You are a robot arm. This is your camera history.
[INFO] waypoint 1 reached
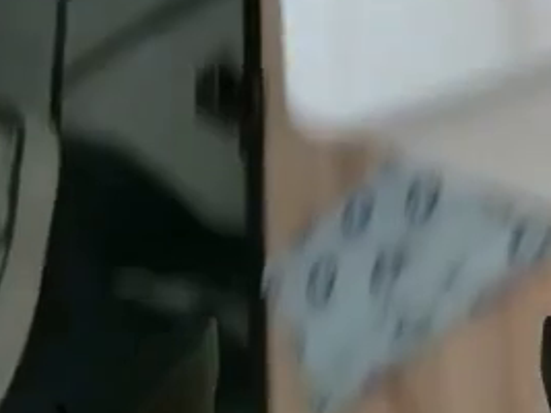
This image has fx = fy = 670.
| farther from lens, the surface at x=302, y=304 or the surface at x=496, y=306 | The surface at x=302, y=304 |
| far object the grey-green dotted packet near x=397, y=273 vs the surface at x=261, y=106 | The surface at x=261, y=106 |
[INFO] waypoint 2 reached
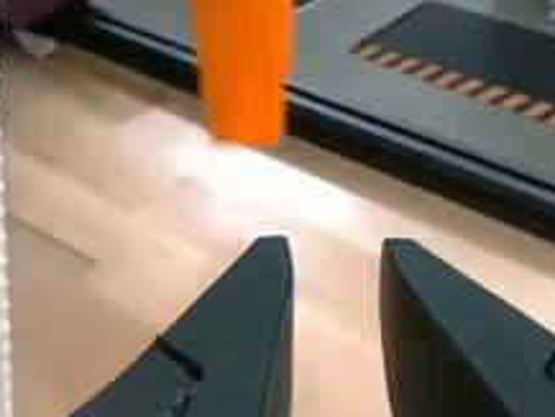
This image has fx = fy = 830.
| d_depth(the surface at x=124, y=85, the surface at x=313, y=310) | 13.0 centimetres |
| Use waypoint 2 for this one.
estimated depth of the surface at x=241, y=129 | 29.5 centimetres |
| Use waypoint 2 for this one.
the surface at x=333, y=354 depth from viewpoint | 30.1 centimetres |
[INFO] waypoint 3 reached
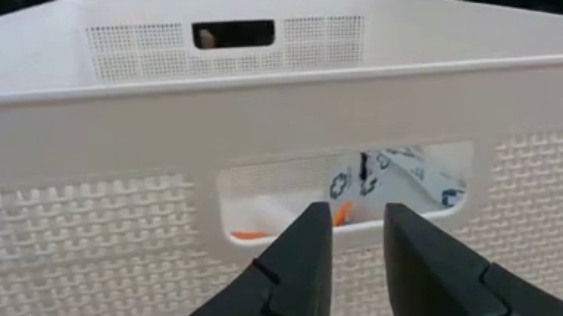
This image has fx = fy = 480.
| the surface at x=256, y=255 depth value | 13.9 centimetres |
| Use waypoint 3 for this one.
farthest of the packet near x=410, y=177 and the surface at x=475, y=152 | The packet near x=410, y=177 |
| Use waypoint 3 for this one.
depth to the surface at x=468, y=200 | 15.4 centimetres |
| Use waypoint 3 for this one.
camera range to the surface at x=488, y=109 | 13.9 centimetres |
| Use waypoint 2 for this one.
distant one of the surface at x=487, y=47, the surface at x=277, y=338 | The surface at x=487, y=47 |
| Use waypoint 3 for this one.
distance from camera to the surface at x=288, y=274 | 7.2 centimetres |
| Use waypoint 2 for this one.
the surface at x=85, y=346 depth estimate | 29.5 centimetres |
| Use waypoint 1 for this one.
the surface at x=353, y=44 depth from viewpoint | 24.2 centimetres |
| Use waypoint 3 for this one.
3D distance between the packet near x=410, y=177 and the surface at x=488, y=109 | 19.5 centimetres |
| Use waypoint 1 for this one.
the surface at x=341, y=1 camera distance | 25.3 centimetres |
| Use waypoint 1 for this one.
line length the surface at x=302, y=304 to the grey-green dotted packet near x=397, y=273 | 7.9 centimetres |
